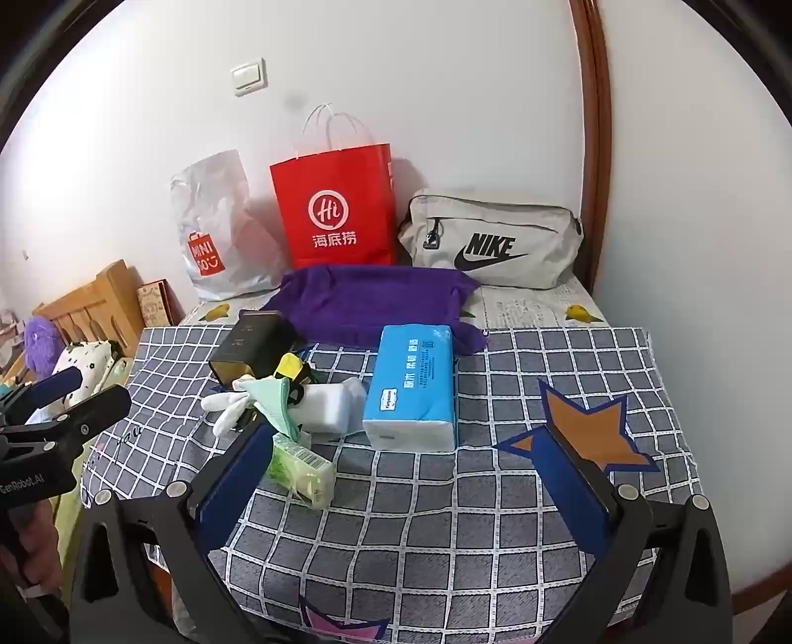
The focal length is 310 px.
Which is the narrower of the two in the real world, the white plastic bag near (232, 255) or the blue tissue pack?
A) the blue tissue pack
B) the white plastic bag
=> A)
The blue tissue pack stays where it is. Does the white plastic bag near (232, 255) need to be moved left or right to reach it?
A) right
B) left
=> A)
To get the white plastic bag near (232, 255) to the blue tissue pack, which way does it have to go in the frame: down or up?
A) up
B) down
=> B)
Moving the blue tissue pack so it sits at the white plastic bag near (232, 255): farther from the camera, or closer to the camera?
A) closer
B) farther
=> B)
